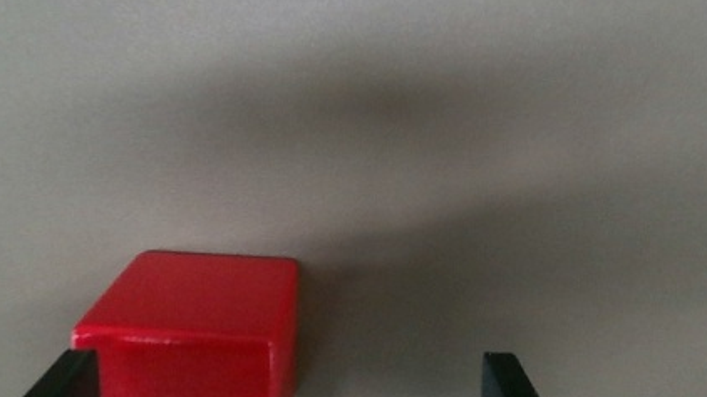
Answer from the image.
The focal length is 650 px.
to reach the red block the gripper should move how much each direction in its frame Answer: left by 0.024 m / up by 0.013 m / back by 0.009 m
